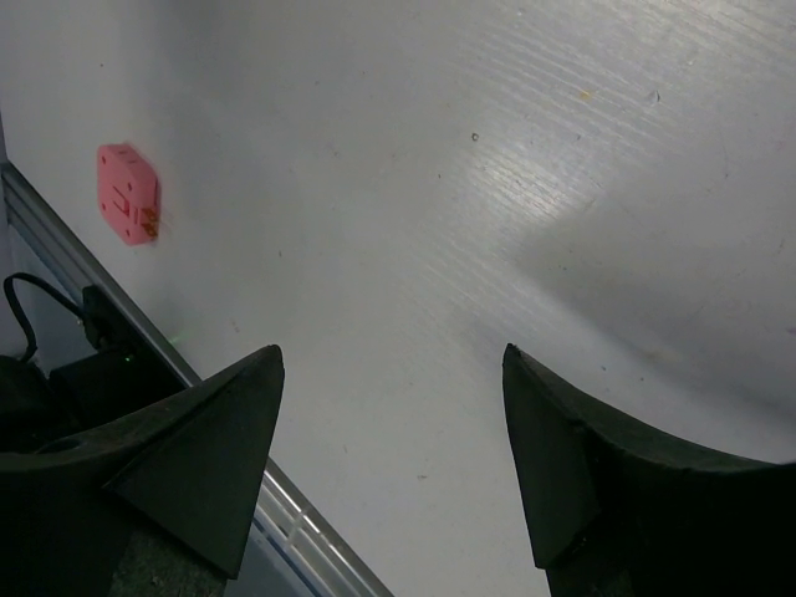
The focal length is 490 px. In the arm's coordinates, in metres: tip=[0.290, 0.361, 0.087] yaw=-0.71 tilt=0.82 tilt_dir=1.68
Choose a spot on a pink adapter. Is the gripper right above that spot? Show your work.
Pink adapter: pixel (126, 177)
Going straight down, the gripper lands at: (502, 293)
Offset right in the picture ≈ -0.282 m
Offset up in the picture ≈ 0.031 m
Picture right, in the arm's axes = (cos(yaw), sin(yaw)) = (cos(-0.71), sin(-0.71)) = (0.758, -0.652)
Picture up, in the arm's axes = (-sin(yaw), cos(yaw)) = (0.652, 0.758)
Move = offset right * picture right + offset up * picture up = -0.282 * (0.758, -0.652) + 0.031 * (0.652, 0.758) = (-0.194, 0.207) m
New position = tip + move = (0.290, 0.361) + (-0.194, 0.207) = (0.096, 0.568) m
Distance to move = sqrt((-0.194)^2 + 0.207^2) = 0.284 m
Lined up (within 0.02 m)? 0.284 >= 0.02, so no
